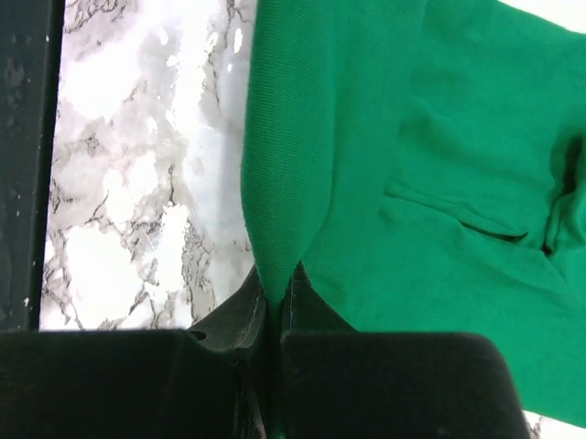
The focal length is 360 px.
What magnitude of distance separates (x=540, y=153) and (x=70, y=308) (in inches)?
10.58

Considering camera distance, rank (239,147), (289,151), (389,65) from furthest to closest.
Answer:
1. (239,147)
2. (389,65)
3. (289,151)

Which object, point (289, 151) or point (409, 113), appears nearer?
point (289, 151)

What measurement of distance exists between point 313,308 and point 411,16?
0.487 ft

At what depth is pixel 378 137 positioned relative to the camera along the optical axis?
172mm

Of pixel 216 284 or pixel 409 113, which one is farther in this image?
pixel 216 284

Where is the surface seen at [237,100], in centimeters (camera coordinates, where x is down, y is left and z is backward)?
(-6.3, 3.0, -18.5)

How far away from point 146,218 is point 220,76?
8.4 centimetres

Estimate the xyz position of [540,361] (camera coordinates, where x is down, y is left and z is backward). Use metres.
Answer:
(0.081, -0.141, -0.204)

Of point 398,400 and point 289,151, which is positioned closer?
point 398,400

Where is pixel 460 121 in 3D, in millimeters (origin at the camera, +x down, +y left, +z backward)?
(-51, -84, -183)

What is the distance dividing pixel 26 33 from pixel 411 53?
0.19 meters

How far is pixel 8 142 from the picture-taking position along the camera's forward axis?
7.12 inches

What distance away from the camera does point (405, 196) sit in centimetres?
18.6

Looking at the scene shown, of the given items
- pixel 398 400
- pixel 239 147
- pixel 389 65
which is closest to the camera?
pixel 398 400

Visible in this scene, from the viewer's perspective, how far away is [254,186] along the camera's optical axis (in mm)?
103

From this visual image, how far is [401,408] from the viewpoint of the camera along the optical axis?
2.9 centimetres

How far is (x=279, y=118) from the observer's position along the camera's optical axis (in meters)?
0.10

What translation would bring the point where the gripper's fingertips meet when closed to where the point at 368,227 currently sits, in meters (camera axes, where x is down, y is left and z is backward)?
(-0.017, -0.043, -0.034)

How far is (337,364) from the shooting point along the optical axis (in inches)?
1.25

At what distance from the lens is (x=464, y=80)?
7.19 inches

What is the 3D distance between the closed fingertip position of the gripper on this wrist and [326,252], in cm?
3.2

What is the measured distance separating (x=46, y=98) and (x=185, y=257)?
10.6 centimetres

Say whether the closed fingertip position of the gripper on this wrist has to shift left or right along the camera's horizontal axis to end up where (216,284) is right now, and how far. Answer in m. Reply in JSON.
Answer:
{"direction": "left", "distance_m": 0.037}

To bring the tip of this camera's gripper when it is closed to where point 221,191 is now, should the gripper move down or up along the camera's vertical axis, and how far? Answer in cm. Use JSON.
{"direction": "up", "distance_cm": 3.5}

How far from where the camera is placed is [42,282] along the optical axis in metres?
0.19

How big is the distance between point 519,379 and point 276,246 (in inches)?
7.31
